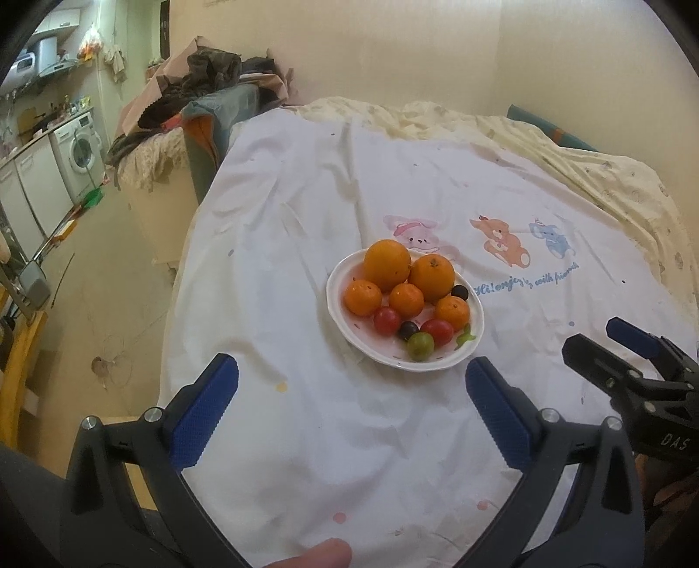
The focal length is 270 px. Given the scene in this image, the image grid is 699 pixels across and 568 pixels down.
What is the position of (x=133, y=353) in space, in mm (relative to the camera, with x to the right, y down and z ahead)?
(-785, 262, 707)

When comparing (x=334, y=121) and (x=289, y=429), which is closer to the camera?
(x=289, y=429)

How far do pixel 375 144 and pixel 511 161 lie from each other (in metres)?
0.498

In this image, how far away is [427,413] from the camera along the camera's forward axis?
23.6cm

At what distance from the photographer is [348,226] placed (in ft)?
1.372

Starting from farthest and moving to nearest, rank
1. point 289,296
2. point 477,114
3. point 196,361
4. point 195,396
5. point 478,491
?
point 477,114 > point 289,296 > point 196,361 > point 478,491 > point 195,396

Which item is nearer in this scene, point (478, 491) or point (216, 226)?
point (478, 491)

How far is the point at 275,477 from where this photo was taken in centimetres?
16.3

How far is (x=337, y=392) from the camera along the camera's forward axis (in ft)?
0.786

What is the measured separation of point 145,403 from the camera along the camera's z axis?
0.600 meters

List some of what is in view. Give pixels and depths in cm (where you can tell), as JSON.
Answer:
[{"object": "white plate", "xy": [473, 337], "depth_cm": 28.6}, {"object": "white printed bedsheet", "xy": [306, 227], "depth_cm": 39.8}, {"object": "washing machine", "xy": [81, 151]}, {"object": "tiled floor", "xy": [109, 315]}, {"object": "green tomato", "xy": [420, 346], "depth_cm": 26.6}]

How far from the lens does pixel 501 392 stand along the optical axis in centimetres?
7.7

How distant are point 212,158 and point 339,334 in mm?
393

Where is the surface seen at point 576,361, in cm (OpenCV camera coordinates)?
(12.8, 4.6, 10.8)

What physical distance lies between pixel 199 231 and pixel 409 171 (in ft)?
1.534

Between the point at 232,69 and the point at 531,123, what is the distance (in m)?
1.457

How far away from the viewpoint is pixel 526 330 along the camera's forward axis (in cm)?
30.1

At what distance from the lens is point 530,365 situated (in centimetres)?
26.8
